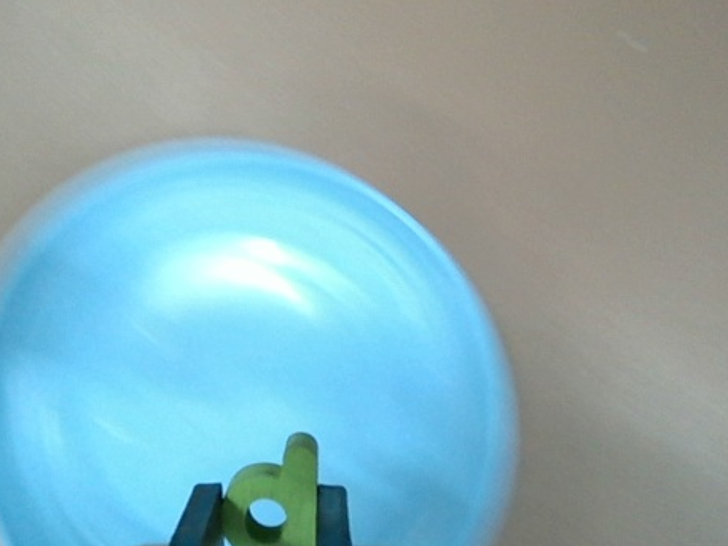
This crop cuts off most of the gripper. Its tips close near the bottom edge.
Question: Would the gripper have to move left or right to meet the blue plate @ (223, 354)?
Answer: left

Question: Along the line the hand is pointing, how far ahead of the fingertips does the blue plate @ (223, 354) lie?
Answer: 8.1cm

